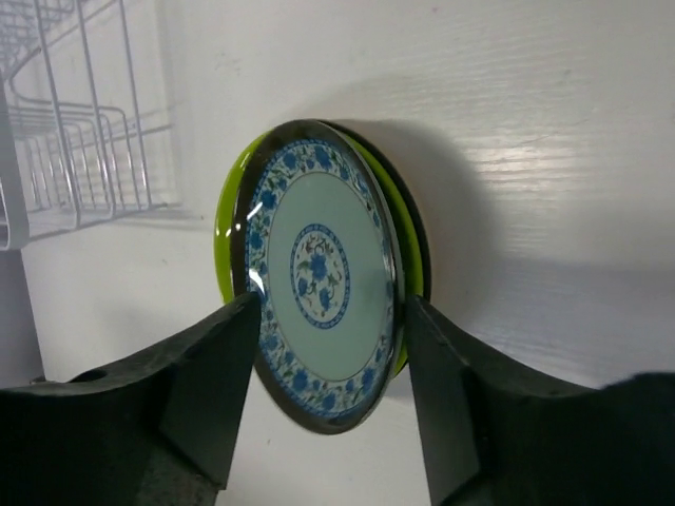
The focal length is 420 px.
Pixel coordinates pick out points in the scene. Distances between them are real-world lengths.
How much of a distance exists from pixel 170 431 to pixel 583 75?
174 millimetres

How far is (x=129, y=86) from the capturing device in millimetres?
354

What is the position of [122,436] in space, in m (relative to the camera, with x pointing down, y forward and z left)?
(0.028, 0.061, 0.033)

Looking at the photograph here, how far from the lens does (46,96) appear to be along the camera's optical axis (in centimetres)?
47.1

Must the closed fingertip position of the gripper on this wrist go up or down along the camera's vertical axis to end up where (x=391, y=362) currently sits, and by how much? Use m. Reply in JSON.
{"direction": "down", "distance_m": 0.027}

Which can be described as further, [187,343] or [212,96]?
[212,96]

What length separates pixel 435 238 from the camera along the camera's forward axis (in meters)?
0.201

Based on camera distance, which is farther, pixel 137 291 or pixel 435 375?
pixel 137 291

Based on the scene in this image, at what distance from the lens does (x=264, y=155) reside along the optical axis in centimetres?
20.5

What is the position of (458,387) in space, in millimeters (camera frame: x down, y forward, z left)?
(25, 74, -20)

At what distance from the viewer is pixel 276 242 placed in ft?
0.681

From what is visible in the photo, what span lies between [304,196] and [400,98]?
0.219ft

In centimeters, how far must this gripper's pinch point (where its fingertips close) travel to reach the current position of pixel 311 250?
5.1

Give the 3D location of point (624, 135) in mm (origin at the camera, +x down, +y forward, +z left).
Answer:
(-41, 148, -100)

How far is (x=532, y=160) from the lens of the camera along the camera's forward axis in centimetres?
16.8

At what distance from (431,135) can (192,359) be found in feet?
0.491

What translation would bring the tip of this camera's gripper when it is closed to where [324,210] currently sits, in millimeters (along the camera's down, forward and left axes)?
(-37, 40, 4)

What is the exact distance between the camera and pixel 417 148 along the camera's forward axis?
0.199m

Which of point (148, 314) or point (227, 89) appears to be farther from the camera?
point (148, 314)

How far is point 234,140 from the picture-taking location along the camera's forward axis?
0.280 meters

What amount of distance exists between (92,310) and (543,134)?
1.711 feet

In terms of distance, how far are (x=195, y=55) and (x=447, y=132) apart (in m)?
0.203

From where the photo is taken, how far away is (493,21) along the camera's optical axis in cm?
16.9

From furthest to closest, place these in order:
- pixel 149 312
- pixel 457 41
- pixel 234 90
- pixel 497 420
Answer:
pixel 149 312 > pixel 234 90 > pixel 457 41 > pixel 497 420

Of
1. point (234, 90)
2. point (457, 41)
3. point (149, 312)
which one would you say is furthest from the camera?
point (149, 312)

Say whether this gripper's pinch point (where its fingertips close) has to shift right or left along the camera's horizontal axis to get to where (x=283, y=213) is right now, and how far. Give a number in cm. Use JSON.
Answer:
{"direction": "left", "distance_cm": 2.5}

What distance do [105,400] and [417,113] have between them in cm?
17.6
